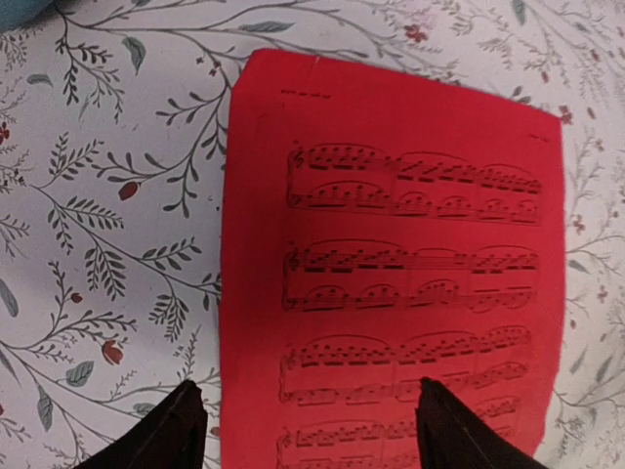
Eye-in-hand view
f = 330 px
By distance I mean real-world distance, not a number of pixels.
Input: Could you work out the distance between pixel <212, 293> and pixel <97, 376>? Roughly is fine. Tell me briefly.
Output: About 8 centimeters.
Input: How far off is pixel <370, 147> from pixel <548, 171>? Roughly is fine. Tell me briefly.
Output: About 12 centimeters.
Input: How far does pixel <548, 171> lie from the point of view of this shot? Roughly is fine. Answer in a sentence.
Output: It's about 17 centimeters away.
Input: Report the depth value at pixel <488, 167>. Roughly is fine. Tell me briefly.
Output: Looks like 17 centimeters.
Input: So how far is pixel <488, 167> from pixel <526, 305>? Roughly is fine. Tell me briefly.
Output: approx 9 centimeters
